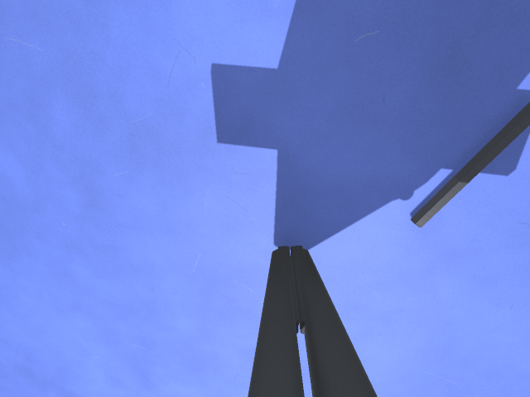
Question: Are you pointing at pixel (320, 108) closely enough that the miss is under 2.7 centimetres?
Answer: no

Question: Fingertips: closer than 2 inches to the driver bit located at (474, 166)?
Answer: no

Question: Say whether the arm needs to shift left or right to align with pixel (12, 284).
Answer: Pixel (12, 284) lies to the gripper's left.

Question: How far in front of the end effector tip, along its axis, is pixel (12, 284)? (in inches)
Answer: The approach depth from the fingertips to pixel (12, 284) is about 1.3 inches.

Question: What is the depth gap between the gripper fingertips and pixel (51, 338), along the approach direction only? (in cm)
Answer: Projected onto the approach axis, the distance from the fingertips to pixel (51, 338) comes to 2.5 centimetres.

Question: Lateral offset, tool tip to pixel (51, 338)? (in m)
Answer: The horizontal offset in the image from the tool tip to pixel (51, 338) is 0.174 metres left.

